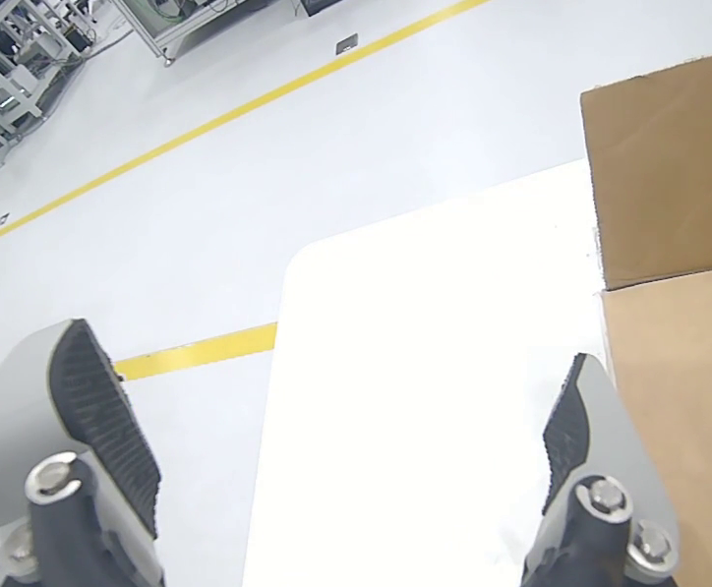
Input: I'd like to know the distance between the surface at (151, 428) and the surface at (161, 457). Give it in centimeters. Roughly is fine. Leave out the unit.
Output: 13
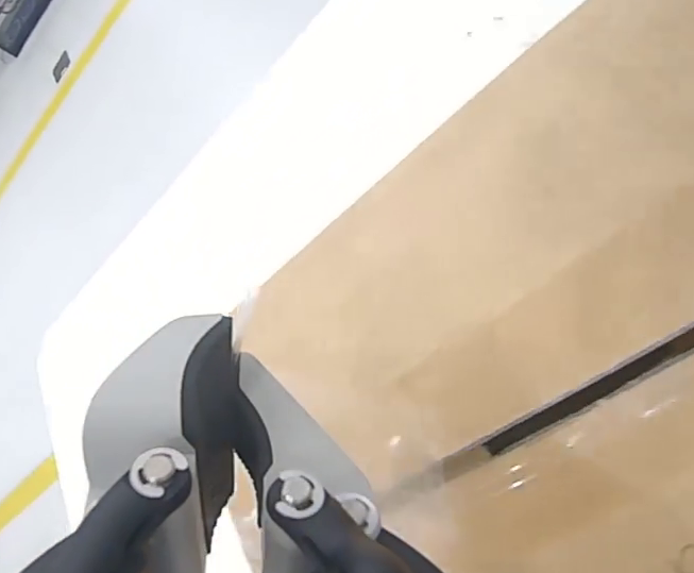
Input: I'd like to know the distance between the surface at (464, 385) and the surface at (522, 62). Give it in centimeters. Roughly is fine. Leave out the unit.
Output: 13
